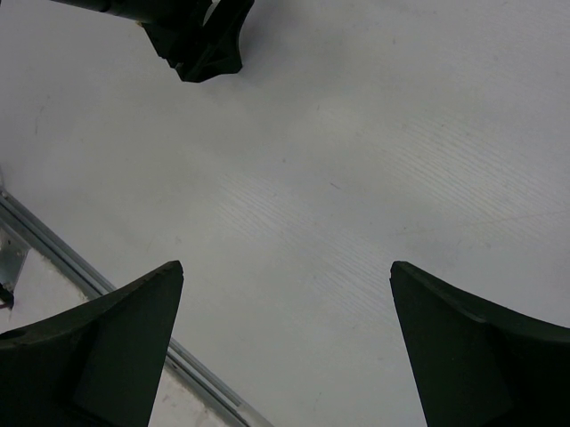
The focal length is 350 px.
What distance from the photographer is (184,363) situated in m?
0.440

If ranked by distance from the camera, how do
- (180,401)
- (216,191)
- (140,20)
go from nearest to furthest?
1. (140,20)
2. (216,191)
3. (180,401)

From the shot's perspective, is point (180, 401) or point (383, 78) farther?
point (180, 401)

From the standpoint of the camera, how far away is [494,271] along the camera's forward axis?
1.020 feet

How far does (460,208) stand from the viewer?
318 millimetres

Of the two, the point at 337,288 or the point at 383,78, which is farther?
the point at 337,288

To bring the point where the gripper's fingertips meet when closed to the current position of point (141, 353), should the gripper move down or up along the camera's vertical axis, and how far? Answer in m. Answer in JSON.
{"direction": "down", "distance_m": 0.020}

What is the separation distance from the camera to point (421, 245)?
332mm

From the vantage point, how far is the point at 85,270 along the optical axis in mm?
496

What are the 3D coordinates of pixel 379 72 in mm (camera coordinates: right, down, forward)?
(87, -139, 337)

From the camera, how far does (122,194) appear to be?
461 millimetres

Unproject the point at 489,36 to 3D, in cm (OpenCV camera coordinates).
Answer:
(17.5, -15.7, 30.3)

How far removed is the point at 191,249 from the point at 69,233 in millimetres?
213

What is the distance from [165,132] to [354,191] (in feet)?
0.803

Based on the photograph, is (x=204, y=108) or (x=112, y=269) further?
(x=112, y=269)

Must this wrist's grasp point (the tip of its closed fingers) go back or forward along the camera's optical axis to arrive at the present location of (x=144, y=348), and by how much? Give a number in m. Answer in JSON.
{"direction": "back", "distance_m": 0.037}

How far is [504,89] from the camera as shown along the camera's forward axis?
301mm

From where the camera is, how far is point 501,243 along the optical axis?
1.010 ft

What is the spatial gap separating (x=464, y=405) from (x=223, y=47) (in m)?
0.338

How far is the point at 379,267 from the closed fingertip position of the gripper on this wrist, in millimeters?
220

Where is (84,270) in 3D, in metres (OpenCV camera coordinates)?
(-0.293, 0.079, 0.496)

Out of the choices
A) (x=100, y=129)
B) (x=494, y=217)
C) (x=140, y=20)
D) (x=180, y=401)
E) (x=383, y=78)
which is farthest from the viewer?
(x=100, y=129)

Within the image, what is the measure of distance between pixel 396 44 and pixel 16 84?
1.811 feet

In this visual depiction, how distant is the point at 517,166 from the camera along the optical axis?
0.986 feet

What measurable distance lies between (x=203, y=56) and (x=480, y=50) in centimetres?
24.5

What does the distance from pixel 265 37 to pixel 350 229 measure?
225mm

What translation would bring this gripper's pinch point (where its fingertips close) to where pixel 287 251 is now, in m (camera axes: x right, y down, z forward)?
(0.000, 0.015, 0.233)
